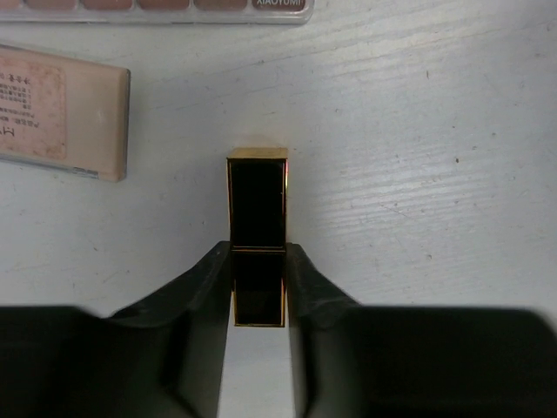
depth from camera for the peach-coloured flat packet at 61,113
approx. 13.4 centimetres
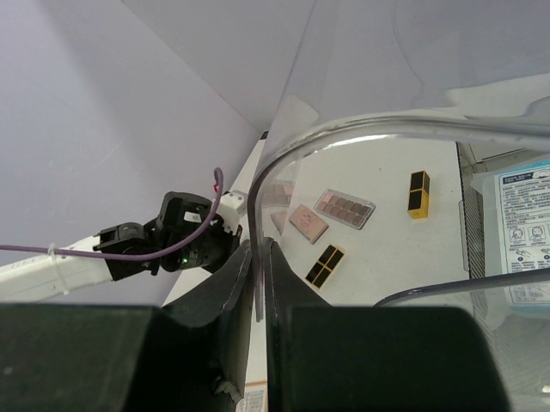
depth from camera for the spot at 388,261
approx. 50.7 centimetres
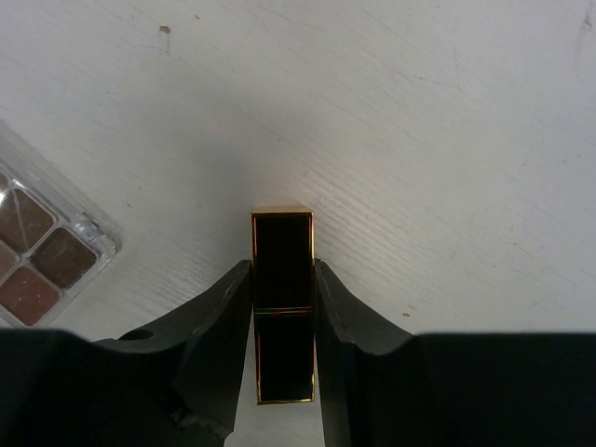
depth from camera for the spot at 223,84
approx. 14.1 centimetres
